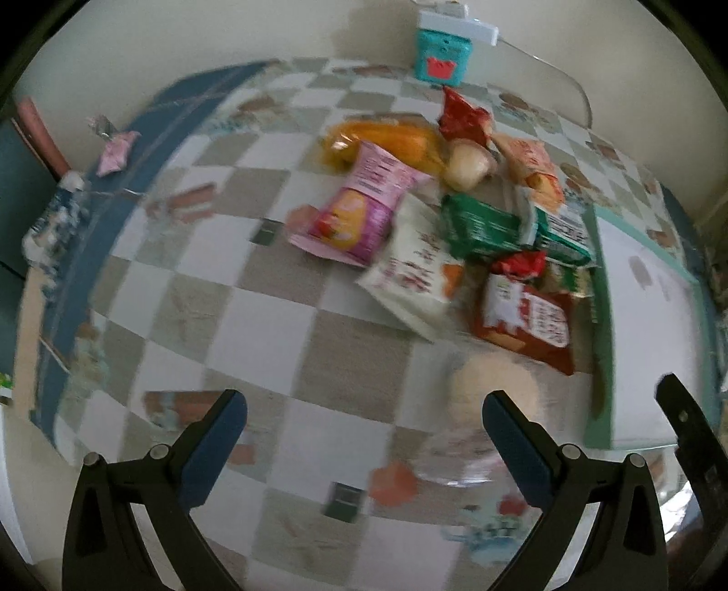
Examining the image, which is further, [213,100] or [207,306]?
[213,100]

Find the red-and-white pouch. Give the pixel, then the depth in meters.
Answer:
(523, 318), 0.142 meters

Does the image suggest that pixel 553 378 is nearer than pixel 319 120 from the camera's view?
Yes

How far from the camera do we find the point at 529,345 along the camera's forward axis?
140 mm

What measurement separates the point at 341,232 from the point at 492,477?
0.177 metres

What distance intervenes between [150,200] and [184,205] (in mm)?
63

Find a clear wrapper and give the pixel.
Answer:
(470, 383)

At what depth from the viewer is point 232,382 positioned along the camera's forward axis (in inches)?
6.22

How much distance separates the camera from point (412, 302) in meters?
0.153

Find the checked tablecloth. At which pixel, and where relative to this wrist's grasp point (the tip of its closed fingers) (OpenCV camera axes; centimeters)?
(255,318), offset (-7.0, -3.0, 4.3)

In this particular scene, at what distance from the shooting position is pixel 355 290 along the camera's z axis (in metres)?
0.180

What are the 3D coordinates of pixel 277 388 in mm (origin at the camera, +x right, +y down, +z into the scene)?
(-51, 45, 157)

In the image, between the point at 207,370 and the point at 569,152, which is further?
the point at 569,152

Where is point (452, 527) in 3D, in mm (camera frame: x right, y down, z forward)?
(54, 128, 124)

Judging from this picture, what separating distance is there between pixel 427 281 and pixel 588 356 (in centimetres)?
14.6

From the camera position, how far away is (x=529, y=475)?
62 mm

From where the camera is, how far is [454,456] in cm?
14.2

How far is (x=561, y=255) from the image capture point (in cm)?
15.1

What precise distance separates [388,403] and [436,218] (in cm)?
12.0

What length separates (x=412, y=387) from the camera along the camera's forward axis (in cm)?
15.8
